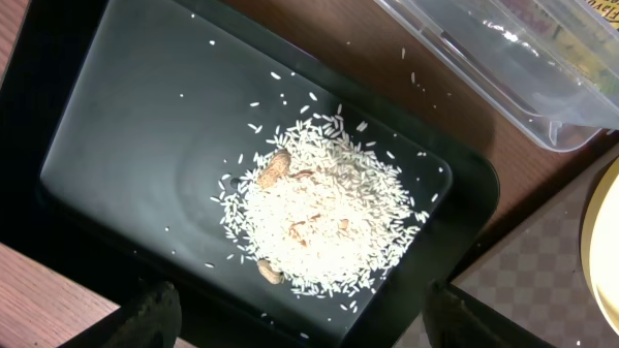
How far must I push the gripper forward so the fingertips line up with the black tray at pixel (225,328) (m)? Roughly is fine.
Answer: approx. 0.09 metres
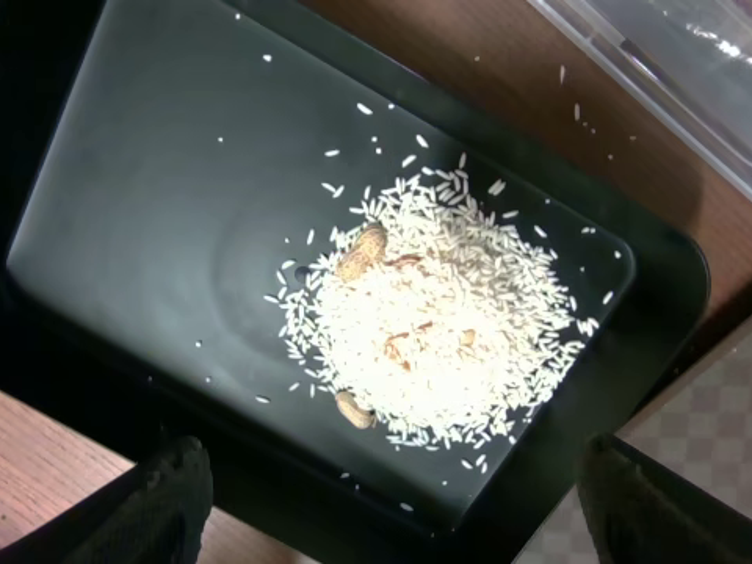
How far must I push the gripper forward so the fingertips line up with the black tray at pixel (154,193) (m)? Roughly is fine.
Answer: approx. 0.15 metres
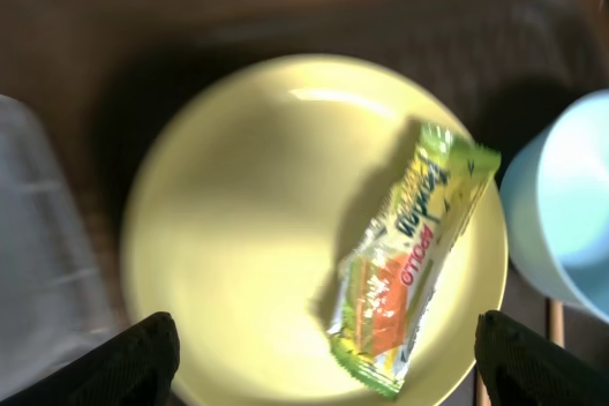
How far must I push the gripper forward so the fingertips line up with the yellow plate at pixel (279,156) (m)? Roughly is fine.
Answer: approx. 0.12 metres
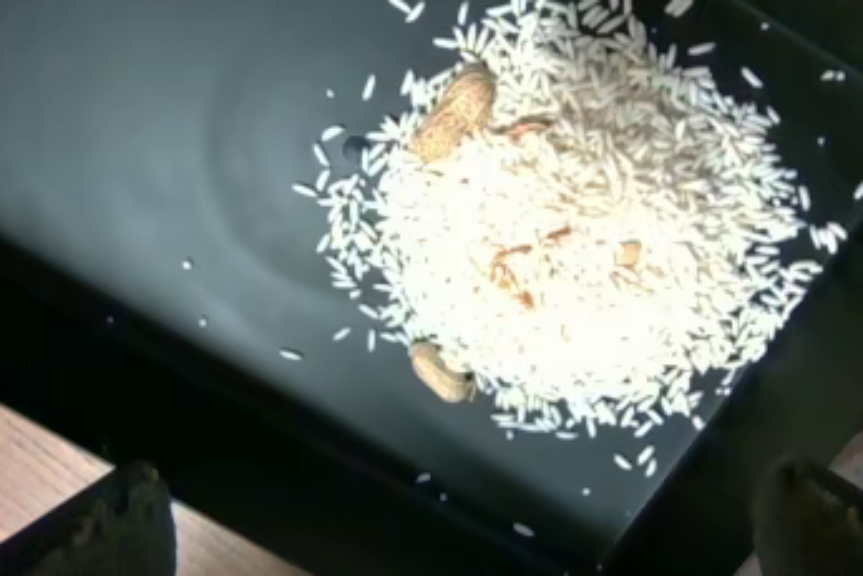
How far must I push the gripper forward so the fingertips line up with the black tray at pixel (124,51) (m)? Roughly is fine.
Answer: approx. 0.15 metres
